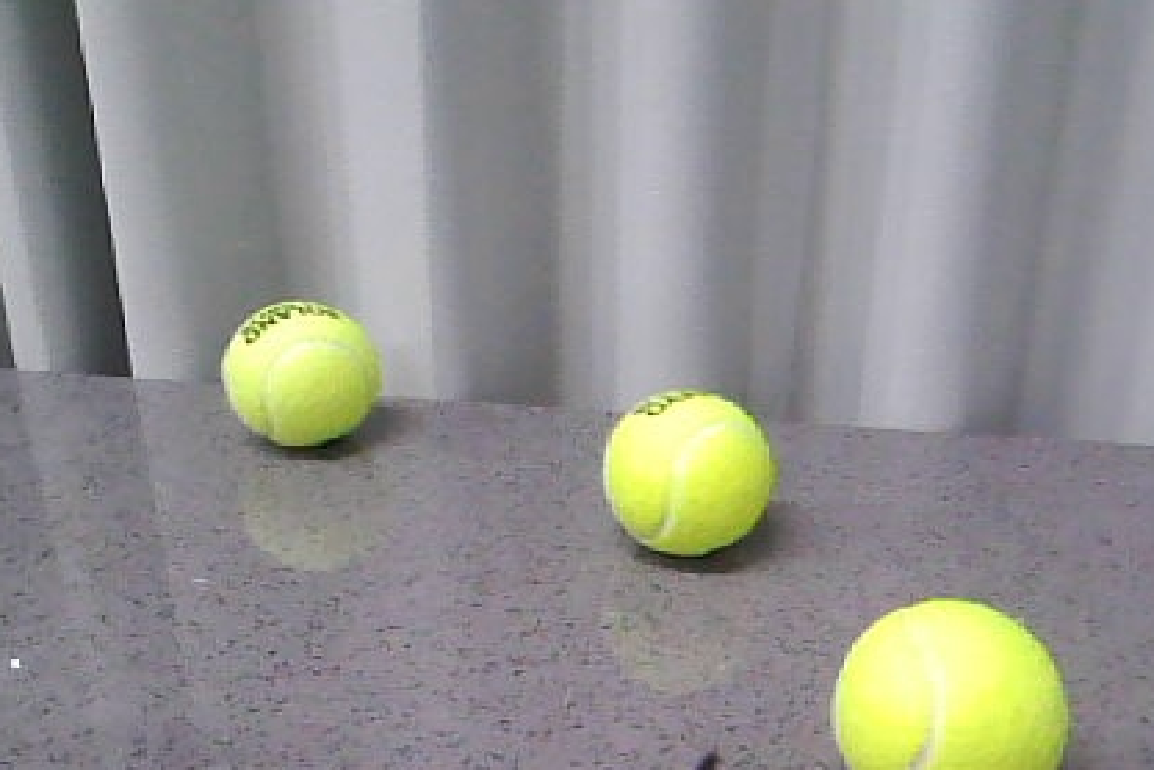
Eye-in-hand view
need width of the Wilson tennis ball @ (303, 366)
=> approximately 6.9 cm
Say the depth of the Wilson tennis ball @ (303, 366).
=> approximately 60.3 cm
